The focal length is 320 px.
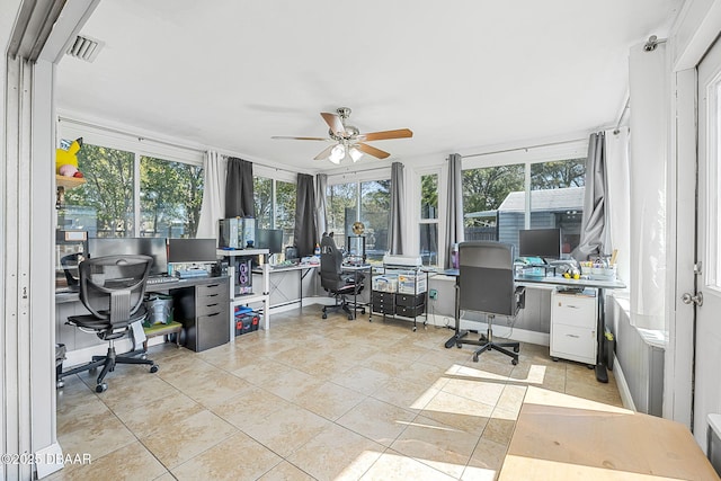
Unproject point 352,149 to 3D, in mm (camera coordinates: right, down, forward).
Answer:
(-89, -962, 3342)

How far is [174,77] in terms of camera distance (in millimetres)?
2395

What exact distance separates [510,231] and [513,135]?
120 centimetres

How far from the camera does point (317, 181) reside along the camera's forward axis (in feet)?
18.5

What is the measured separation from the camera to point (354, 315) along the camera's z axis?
4.68 metres

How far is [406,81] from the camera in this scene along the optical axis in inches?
97.0

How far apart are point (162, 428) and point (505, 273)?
9.77 ft

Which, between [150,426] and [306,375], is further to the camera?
[306,375]

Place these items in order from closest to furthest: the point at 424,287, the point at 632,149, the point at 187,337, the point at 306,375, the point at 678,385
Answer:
the point at 678,385 → the point at 632,149 → the point at 306,375 → the point at 187,337 → the point at 424,287

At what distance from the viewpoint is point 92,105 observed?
2912 mm

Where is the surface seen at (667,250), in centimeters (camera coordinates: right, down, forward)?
(159, 5, 164)

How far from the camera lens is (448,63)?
7.23ft

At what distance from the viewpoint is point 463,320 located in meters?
4.25

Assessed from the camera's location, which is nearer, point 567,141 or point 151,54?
point 151,54

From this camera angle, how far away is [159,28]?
185cm

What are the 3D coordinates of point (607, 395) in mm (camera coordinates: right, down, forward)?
(1925, 1210, 2467)

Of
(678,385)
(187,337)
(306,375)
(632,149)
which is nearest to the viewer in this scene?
(678,385)

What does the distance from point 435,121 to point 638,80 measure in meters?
1.70

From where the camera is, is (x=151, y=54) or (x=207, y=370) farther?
(x=207, y=370)

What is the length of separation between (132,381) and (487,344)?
3.31 meters

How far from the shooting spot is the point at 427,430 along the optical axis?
6.60 ft

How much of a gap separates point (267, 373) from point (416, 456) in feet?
5.14

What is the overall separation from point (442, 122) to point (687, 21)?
199 centimetres
